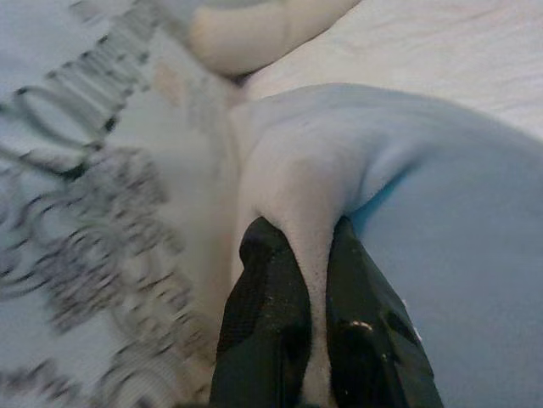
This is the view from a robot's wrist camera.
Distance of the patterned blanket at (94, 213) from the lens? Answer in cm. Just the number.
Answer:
17.4
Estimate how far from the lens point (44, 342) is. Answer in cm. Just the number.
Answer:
12.9
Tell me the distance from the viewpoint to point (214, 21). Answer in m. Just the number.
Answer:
0.850
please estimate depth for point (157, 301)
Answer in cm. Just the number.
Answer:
17.2
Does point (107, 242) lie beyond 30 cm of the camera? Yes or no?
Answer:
No.
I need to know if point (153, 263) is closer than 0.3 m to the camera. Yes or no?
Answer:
Yes.
